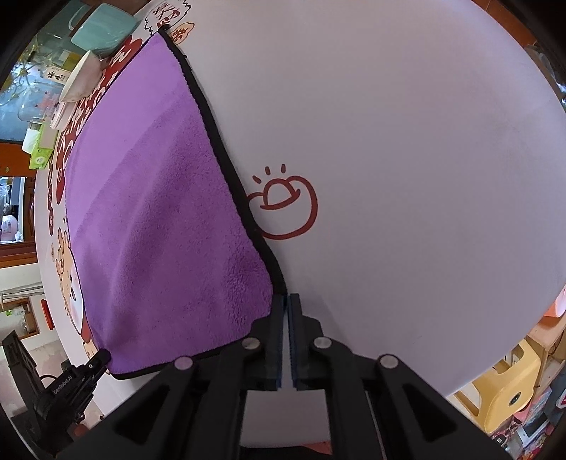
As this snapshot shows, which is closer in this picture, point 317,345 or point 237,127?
point 317,345

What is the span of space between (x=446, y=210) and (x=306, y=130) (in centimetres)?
9.9

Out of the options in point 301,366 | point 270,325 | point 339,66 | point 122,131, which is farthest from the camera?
point 122,131

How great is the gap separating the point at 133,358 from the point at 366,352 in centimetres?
24.3

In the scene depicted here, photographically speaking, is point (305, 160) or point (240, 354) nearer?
point (240, 354)

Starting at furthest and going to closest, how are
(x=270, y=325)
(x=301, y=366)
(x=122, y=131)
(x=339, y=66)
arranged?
1. (x=122, y=131)
2. (x=339, y=66)
3. (x=270, y=325)
4. (x=301, y=366)

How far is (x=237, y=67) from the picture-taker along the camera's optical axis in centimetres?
12.9

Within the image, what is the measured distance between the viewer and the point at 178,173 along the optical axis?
0.468 ft

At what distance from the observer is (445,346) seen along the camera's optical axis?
0.106 meters

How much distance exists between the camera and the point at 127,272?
0.542 ft

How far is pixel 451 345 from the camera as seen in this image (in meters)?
0.104

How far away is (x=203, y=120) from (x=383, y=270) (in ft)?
0.525

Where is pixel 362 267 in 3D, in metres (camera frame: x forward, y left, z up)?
(0.118, -0.045, -0.014)

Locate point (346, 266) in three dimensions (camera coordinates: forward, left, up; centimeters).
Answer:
(12.1, -3.6, -1.4)

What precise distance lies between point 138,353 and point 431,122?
0.330m

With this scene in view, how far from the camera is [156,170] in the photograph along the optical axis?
0.149m

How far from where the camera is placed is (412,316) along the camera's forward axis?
11.2 cm

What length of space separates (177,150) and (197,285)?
10.4 cm

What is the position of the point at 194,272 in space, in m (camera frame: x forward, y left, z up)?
(0.144, 0.064, -0.021)

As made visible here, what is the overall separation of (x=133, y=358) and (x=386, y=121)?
1.062ft

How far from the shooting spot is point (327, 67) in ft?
0.369

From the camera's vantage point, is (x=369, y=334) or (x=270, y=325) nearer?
(x=270, y=325)

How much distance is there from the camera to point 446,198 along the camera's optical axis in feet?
0.335
